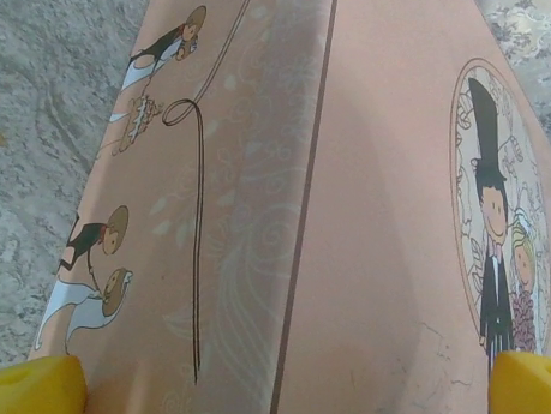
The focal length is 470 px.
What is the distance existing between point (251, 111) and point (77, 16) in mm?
84

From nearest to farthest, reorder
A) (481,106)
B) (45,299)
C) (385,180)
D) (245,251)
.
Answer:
(245,251) → (385,180) → (45,299) → (481,106)

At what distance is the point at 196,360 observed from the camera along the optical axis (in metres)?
0.08

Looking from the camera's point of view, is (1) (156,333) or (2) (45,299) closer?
(1) (156,333)

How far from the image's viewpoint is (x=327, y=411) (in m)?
0.08

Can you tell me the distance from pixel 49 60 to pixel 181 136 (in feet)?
0.19

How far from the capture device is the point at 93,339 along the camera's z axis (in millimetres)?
102

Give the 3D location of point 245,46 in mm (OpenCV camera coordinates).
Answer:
(-7, -38, 110)

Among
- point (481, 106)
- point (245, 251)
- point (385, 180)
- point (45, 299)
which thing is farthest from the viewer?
point (481, 106)

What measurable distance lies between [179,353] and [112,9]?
122 mm

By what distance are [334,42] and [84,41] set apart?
0.291 ft

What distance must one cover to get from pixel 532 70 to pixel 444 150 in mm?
353

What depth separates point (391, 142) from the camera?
10.9 cm

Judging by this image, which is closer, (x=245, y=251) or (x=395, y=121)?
(x=245, y=251)

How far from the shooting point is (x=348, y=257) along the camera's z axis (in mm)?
89

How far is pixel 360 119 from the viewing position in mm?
100

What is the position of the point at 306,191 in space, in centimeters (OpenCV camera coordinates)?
(0.5, -0.3, 8.2)

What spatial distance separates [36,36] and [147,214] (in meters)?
0.07

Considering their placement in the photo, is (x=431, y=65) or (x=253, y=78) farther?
(x=431, y=65)

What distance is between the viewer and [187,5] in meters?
0.14

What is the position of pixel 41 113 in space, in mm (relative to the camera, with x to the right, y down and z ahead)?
(-67, -27, 132)

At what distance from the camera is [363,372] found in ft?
0.29

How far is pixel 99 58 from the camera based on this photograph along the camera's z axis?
14.9 cm
